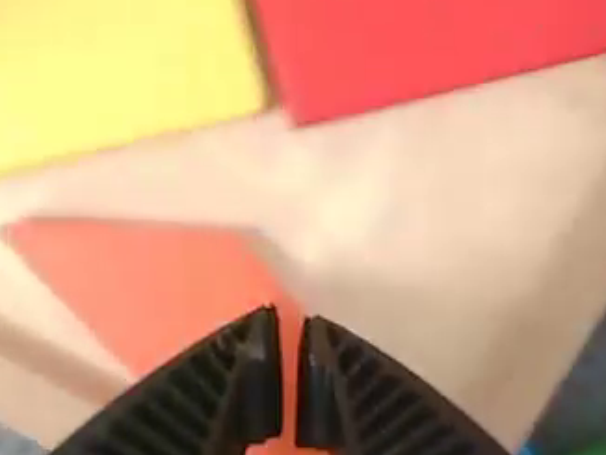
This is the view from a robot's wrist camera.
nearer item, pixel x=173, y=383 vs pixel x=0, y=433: pixel x=173, y=383
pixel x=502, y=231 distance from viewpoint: 13.8 cm
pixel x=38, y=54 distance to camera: 12.7 cm
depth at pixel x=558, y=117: 13.7 cm
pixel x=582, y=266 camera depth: 13.4 cm
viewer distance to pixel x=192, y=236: 13.4 cm
